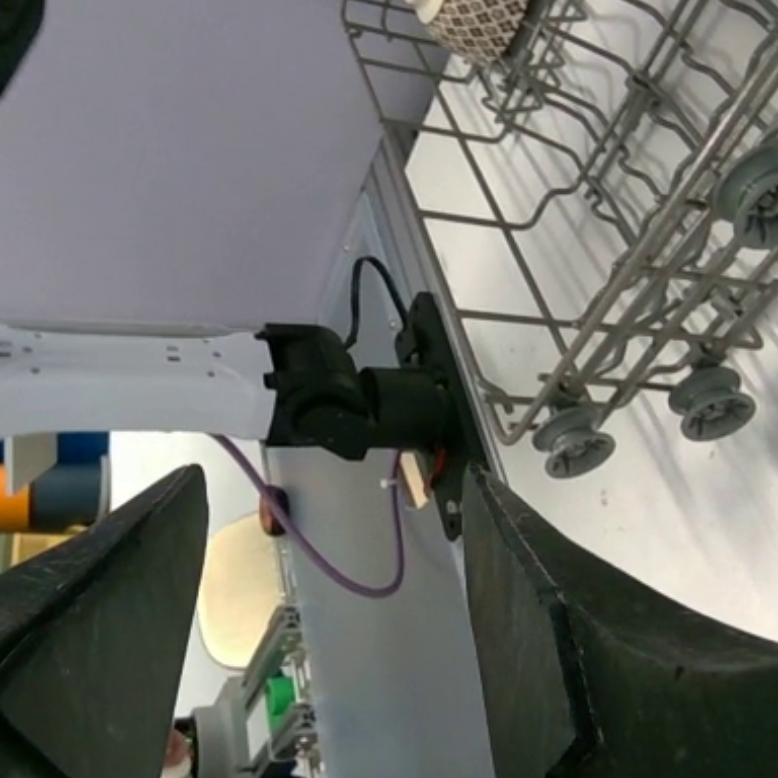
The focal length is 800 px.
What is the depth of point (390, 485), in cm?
70.8
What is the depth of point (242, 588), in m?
1.400
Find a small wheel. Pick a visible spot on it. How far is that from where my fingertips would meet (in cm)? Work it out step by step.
Where the fingertips would meet: at (332, 483), depth ≈ 14.9 cm
Small wheel: at (712, 404), depth ≈ 31.0 cm
Ahead = object depth - fingertip depth = 31.0 - 14.9 = 16.1 cm
Right of the fingertips ≈ 14.3 cm
Down from the fingertips ≈ -1.1 cm
Distance = sqrt(ahead^2 + right^2 + down^2) = sqrt(16.1^2 + 14.3^2 + (-1.1)^2) = 21.6 cm
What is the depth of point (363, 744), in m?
0.766
